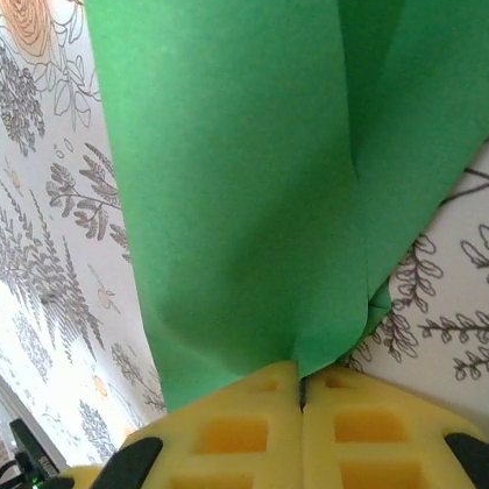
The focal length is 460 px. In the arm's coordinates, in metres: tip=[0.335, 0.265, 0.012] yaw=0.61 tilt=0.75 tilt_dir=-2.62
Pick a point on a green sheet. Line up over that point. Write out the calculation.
Green sheet: at (305, 84)
Where the gripper would land: (309, 376)
Offset right in the picture ≈ 0.007 m
Offset up in the picture ≈ 0.061 m
Picture right, in the arm's axes = (cos(yaw), sin(yaw)) = (cos(0.61), sin(0.61)) = (0.820, 0.573)
Picture up, in the arm's axes = (-sin(yaw), cos(yaw)) = (-0.573, 0.820)
Move = offset right × picture right + offset up × picture up = 0.007 × (0.820, 0.573) + 0.061 × (-0.573, 0.820) = (-0.029, 0.054) m
Goal = tip + move = (0.335, 0.265) + (-0.029, 0.054) = (0.306, 0.319) m
Length of the move = √((-0.029)² + 0.054²) = 0.061 m
Lined up before moving (within 0.02 m)? 0.061 ≥ 0.02, so no
